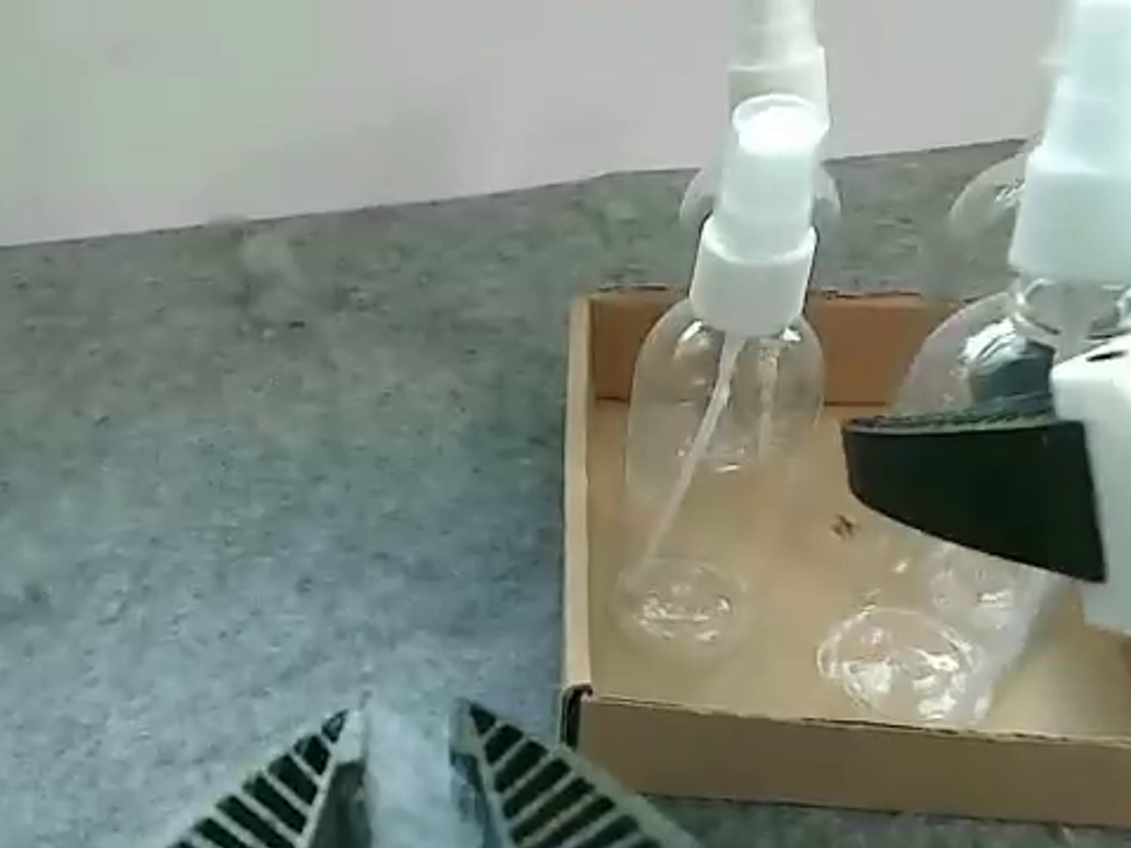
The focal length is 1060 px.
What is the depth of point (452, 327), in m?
0.38
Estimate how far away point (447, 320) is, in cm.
38.6
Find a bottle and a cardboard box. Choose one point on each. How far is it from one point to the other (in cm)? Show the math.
Bottle: at (726, 402), depth ≈ 22.6 cm
Cardboard box: at (811, 749), depth ≈ 23.1 cm
Difference in the image plane ≈ 7.7 cm
Depth difference = 23.1 - 22.6 = 0.5 cm
Straight-line distance = sqrt(difference in the image plane^2 + depth difference^2) = sqrt(7.7^2 + 0.5^2) = 7.7 cm
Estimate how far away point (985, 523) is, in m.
0.16
